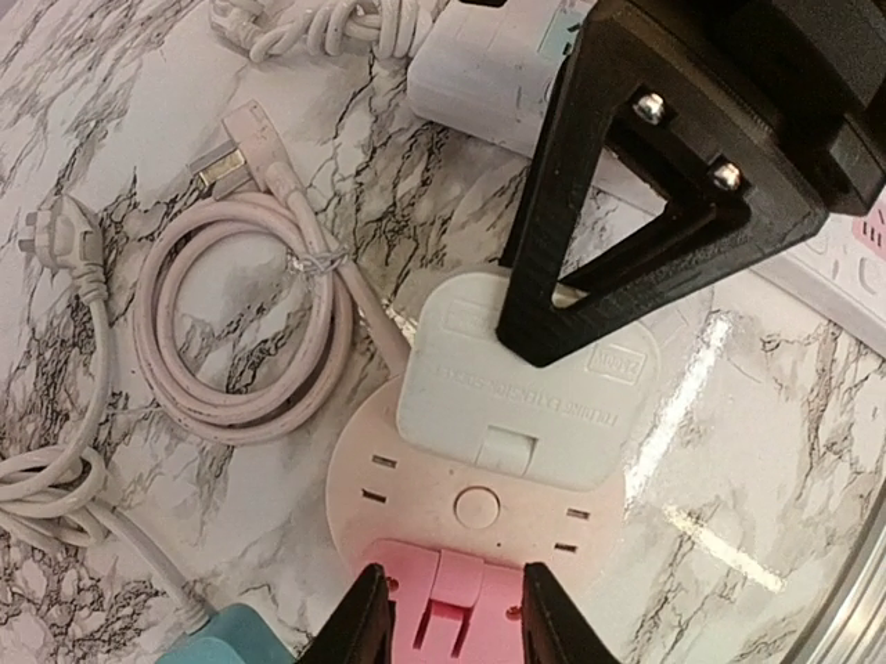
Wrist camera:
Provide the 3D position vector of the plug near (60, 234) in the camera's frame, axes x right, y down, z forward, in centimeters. -17.4, -4.8, 15.4
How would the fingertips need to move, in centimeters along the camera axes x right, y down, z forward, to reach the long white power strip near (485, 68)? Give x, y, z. 1.2, -15.8, 6.6
